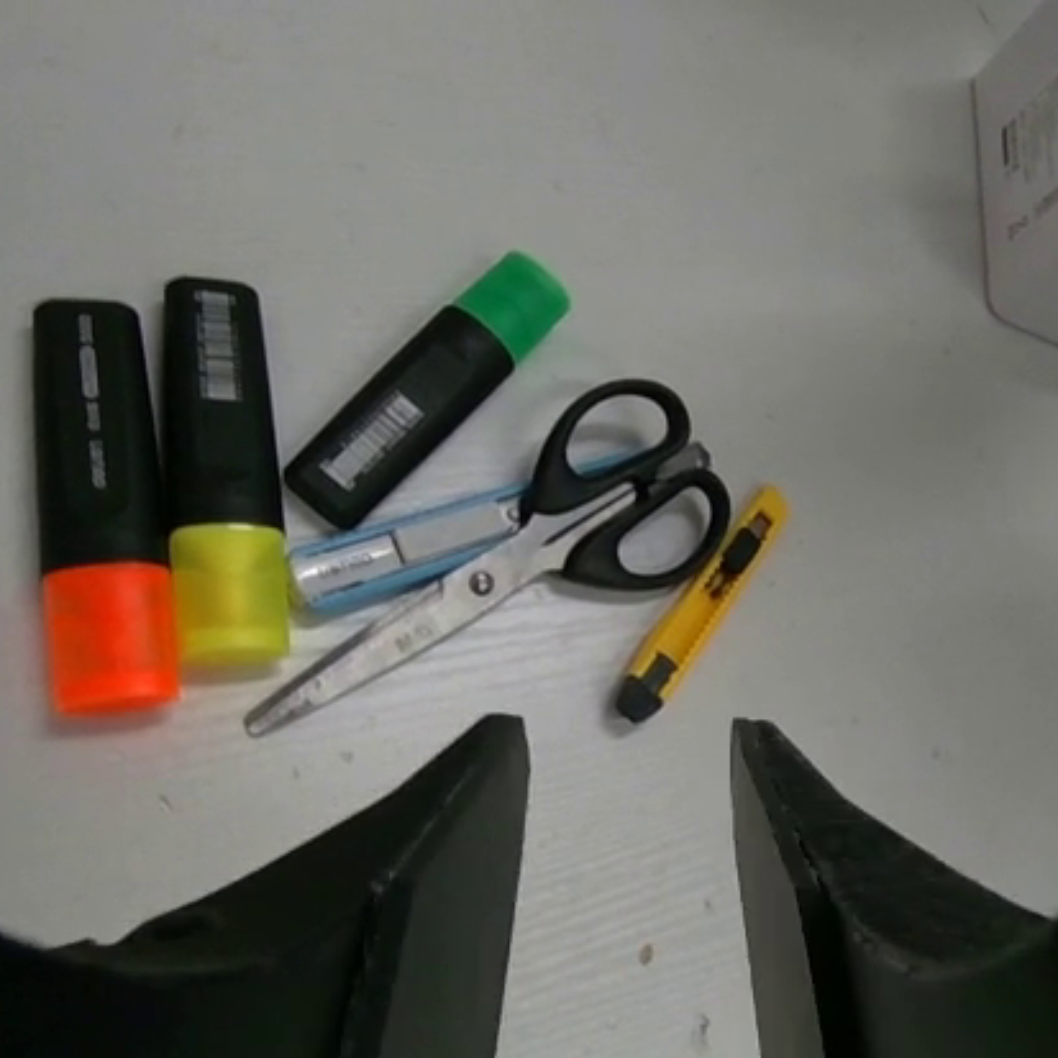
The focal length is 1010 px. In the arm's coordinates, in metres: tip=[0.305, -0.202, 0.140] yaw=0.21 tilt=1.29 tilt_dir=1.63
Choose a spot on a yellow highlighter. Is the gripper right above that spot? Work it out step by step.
Yellow highlighter: pixel (226, 472)
Spot straight below the gripper: (418, 853)
Gap right in the image: about -0.060 m
Gap up in the image: about 0.087 m
Image right, in the arm's axes = (cos(yaw), sin(yaw)) = (cos(0.21), sin(0.21)) = (0.978, 0.208)
Image up, in the arm's axes = (-sin(yaw), cos(yaw)) = (-0.208, 0.978)
Move = gap right * image right + gap up * image up = -0.060 * (0.978, 0.208) + 0.087 * (-0.208, 0.978) = (-0.077, 0.073) m
Goal = tip + move = (0.305, -0.202) + (-0.077, 0.073) = (0.228, -0.129) m
Length of the move = sqrt((-0.077)^2 + 0.073^2) = 0.106 m
Lined up (within 0.02 m)? 0.106 >= 0.02, so no
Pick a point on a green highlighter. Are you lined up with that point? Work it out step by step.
Green highlighter: pixel (423, 390)
Spot straight below the gripper: (418, 853)
Gap right in the image: about -0.013 m
Gap up in the image: about 0.125 m
Image right, in the arm's axes = (cos(yaw), sin(yaw)) = (cos(0.21), sin(0.21)) = (0.978, 0.208)
Image up, in the arm's axes = (-sin(yaw), cos(yaw)) = (-0.208, 0.978)
Move = gap right * image right + gap up * image up = -0.013 * (0.978, 0.208) + 0.125 * (-0.208, 0.978) = (-0.039, 0.120) m
Goal = tip + move = (0.305, -0.202) + (-0.039, 0.120) = (0.266, -0.082) m
Length of the move = sqrt((-0.039)^2 + 0.120^2) = 0.126 m
Lined up (within 0.02 m)? 0.126 >= 0.02, so no
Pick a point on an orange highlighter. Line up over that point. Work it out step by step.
Orange highlighter: pixel (103, 513)
Spot straight below the gripper: (418, 853)
Gap right in the image: about -0.085 m
Gap up in the image: about 0.070 m
Image right, in the arm's axes = (cos(yaw), sin(yaw)) = (cos(0.21), sin(0.21)) = (0.978, 0.208)
Image up, in the arm's axes = (-sin(yaw), cos(yaw)) = (-0.208, 0.978)
Move = gap right * image right + gap up * image up = -0.085 * (0.978, 0.208) + 0.070 * (-0.208, 0.978) = (-0.098, 0.051) m
Goal = tip + move = (0.305, -0.202) + (-0.098, 0.051) = (0.207, -0.151) m
Length of the move = sqrt((-0.098)^2 + 0.051^2) = 0.110 m
Already lined up (within 0.02 m)? 0.110 >= 0.02, so no
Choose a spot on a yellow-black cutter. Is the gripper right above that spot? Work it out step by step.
Yellow-black cutter: pixel (703, 608)
Spot straight below the gripper: (418, 853)
Gap right in the image: about 0.081 m
Gap up in the image: about 0.080 m
Image right, in the arm's axes = (cos(yaw), sin(yaw)) = (cos(0.21), sin(0.21)) = (0.978, 0.208)
Image up, in the arm's axes = (-sin(yaw), cos(yaw)) = (-0.208, 0.978)
Move = gap right * image right + gap up * image up = 0.081 * (0.978, 0.208) + 0.080 * (-0.208, 0.978) = (0.063, 0.095) m
Goal = tip + move = (0.305, -0.202) + (0.063, 0.095) = (0.368, -0.107) m
Length of the move = sqrt(0.063^2 + 0.095^2) = 0.114 m
Lined up (within 0.02 m)? 0.114 >= 0.02, so no
